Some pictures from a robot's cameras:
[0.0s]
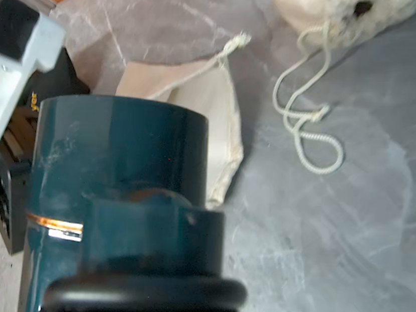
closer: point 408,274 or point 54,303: point 54,303
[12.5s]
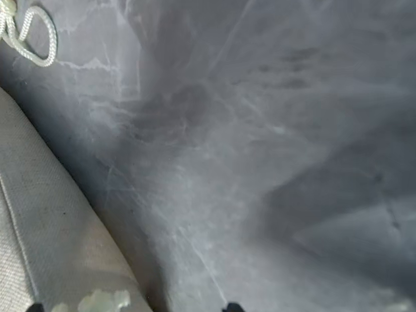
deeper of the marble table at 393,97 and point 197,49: point 197,49
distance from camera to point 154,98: 121 millimeters
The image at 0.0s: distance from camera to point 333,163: 281 millimeters
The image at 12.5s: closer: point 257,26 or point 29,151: point 257,26
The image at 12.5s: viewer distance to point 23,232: 130 millimeters
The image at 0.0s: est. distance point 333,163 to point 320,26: 94 millimeters
